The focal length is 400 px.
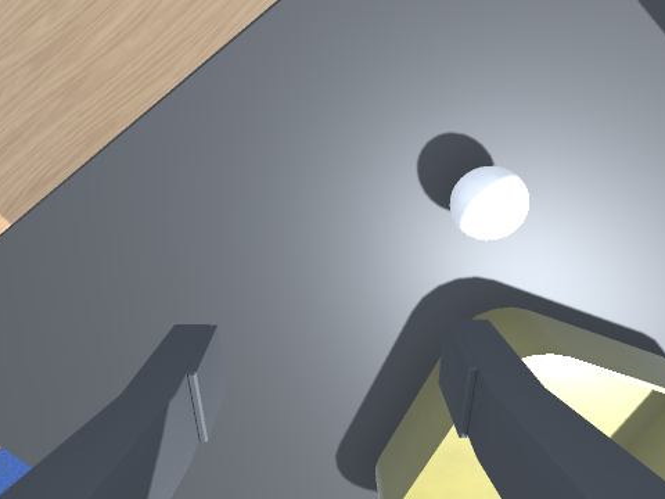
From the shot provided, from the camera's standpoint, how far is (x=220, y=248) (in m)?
0.35

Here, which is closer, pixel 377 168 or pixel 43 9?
pixel 377 168

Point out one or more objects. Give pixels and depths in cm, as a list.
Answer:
- ball (489, 203): 28.5 cm
- bin (603, 399): 43.3 cm

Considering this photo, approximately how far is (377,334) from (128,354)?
245 mm

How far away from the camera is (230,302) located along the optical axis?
372 mm

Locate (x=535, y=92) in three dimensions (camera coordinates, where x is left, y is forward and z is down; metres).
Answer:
(-0.154, 0.307, -0.120)

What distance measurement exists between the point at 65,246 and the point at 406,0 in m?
0.34

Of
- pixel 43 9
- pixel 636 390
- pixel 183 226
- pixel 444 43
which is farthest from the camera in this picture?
pixel 43 9

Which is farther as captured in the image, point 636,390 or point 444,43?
point 636,390

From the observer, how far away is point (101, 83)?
3.531 ft

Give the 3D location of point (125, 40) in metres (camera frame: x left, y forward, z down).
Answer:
(0.539, 1.038, -0.541)

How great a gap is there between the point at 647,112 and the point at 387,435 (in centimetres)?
38.8

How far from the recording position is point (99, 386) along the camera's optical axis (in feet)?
1.33

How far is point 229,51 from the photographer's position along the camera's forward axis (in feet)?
0.95

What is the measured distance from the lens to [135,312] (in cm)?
37.3

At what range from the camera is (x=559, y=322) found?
0.39 m

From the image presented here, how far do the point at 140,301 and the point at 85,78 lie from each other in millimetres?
992

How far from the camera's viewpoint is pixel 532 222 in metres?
0.35
